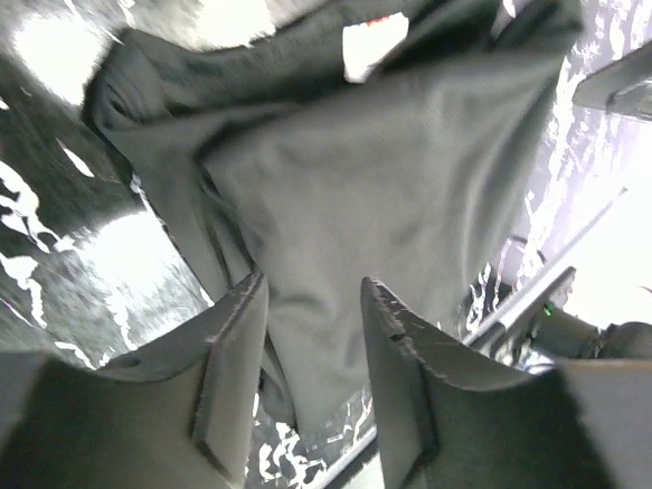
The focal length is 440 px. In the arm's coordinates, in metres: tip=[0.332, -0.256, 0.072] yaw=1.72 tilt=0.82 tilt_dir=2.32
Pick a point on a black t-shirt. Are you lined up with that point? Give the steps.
Black t-shirt: at (306, 177)
Where the gripper would land, going straight down: (254, 251)
Offset right in the image ≈ 0.024 m
Offset up in the image ≈ 0.027 m
Image right, in the arm's axes = (cos(yaw), sin(yaw)) = (cos(1.72), sin(1.72)) = (-0.149, 0.989)
Image up, in the arm's axes = (-sin(yaw), cos(yaw)) = (-0.989, -0.149)
Move = offset right * image right + offset up * image up = 0.024 * (-0.149, 0.989) + 0.027 * (-0.989, -0.149) = (-0.030, 0.020) m
New position = tip + move = (0.332, -0.256) + (-0.030, 0.020) = (0.302, -0.236) m
Length of the move = sqrt((-0.030)^2 + 0.020^2) = 0.036 m
Lined up (within 0.02 m)? 0.036 >= 0.02, so no
